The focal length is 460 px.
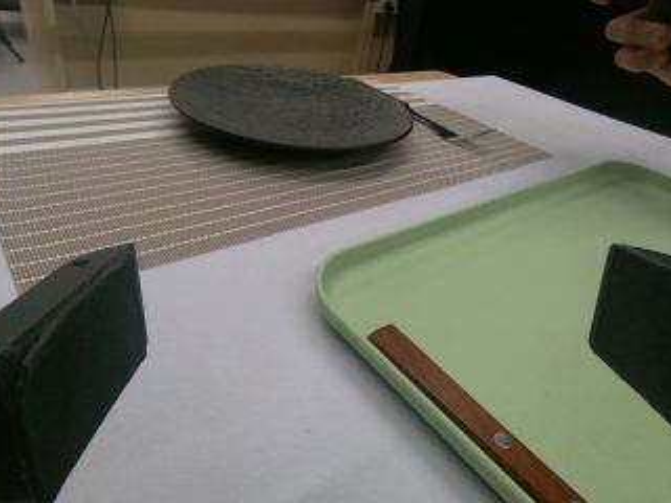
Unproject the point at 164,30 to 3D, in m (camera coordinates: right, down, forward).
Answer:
(-0.557, -0.720, 1.454)

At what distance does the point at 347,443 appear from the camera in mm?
160

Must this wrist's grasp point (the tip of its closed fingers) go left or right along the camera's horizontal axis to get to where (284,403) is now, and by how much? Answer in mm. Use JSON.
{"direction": "left", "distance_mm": 25}

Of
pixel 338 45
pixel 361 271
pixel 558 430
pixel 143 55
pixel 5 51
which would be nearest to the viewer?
pixel 558 430

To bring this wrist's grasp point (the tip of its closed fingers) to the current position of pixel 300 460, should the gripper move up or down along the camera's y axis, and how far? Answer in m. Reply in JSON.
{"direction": "down", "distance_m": 0.068}

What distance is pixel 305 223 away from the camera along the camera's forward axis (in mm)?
276

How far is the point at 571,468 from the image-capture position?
166 mm

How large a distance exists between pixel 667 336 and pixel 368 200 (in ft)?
0.774

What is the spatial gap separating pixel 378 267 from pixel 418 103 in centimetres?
34.5

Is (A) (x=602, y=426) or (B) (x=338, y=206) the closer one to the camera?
(A) (x=602, y=426)

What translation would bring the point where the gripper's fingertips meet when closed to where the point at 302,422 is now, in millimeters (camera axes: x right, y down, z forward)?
(-17, 60, 52)

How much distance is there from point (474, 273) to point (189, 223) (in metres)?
0.162

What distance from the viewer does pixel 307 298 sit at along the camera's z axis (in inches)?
8.66

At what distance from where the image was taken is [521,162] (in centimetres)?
42.7

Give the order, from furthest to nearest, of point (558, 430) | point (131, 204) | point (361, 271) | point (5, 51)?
point (5, 51), point (131, 204), point (361, 271), point (558, 430)

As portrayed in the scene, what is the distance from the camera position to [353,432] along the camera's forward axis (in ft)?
0.539

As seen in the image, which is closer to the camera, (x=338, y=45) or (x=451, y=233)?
(x=451, y=233)

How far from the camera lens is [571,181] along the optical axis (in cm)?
38.1

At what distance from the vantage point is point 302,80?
0.465 metres

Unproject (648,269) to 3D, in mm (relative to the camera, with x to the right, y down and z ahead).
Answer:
(62, 4, 92)

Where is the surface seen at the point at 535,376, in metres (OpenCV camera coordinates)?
(0.087, 0.054, 0.200)

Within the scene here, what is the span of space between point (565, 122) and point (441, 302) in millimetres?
444

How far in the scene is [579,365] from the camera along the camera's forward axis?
0.691 ft

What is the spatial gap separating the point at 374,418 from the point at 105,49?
155.8 centimetres

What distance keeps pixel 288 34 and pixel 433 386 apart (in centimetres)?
183.0

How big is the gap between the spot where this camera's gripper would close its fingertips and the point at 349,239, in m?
0.158

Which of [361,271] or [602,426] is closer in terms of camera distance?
[602,426]
